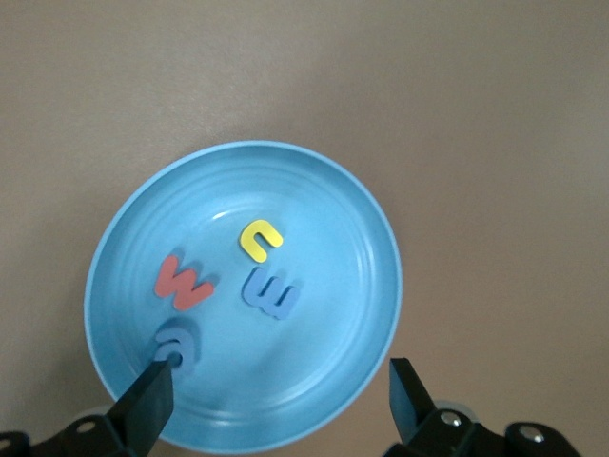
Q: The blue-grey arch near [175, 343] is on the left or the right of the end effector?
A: My answer: left.
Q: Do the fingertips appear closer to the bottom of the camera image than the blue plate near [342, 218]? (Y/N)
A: Y.
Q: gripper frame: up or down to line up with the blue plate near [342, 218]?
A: You'd move up.
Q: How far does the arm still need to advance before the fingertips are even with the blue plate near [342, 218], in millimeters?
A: 97 millimeters along the approach axis.
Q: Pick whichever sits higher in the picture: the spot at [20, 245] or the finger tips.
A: The spot at [20, 245] is higher in the picture.
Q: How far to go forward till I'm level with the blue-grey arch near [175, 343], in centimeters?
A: 6.3 centimeters along the approach axis.
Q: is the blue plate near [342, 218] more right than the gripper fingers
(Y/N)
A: Y
